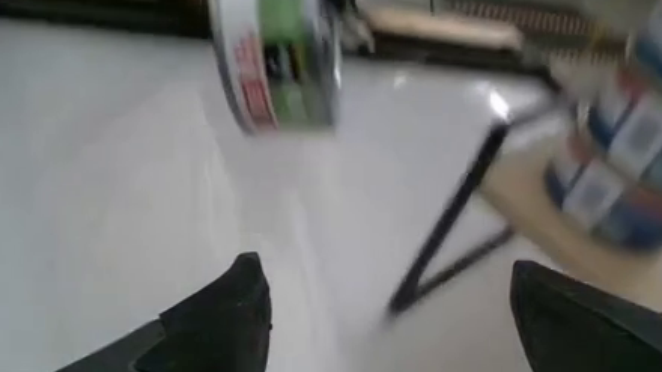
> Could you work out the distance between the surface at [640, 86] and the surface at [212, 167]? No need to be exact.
345 millimetres
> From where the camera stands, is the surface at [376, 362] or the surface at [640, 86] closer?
The surface at [640, 86]
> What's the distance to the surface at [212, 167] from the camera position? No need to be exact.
454 millimetres
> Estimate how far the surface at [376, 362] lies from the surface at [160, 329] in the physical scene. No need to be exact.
298 millimetres
